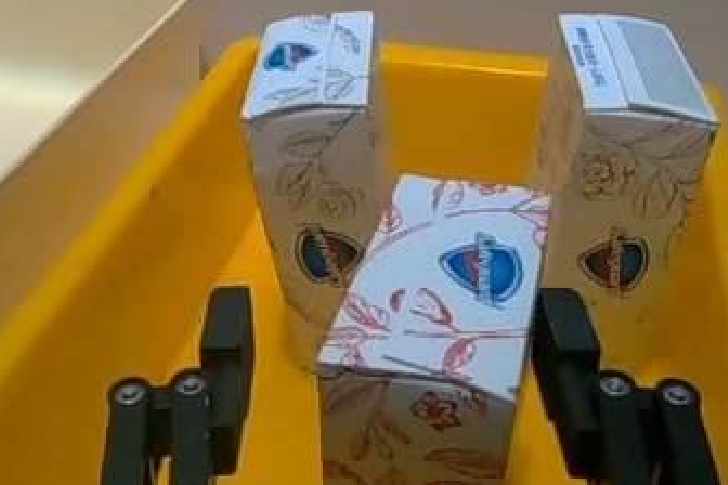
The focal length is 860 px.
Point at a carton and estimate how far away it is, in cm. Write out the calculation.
Position in the image: (419, 364)
Opposite edges: (333, 327), (526, 358)
Apparent span = √((526 − 333)² + (358 − 327)²) = 195 px
Actual span ≈ 3.5 cm
Distance from the camera = focal length × actual span / apparent span = 860 × 3.5 / 195 = 15.4 cm
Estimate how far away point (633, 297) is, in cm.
25.0
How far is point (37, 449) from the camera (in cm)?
20.4
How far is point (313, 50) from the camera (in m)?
0.245
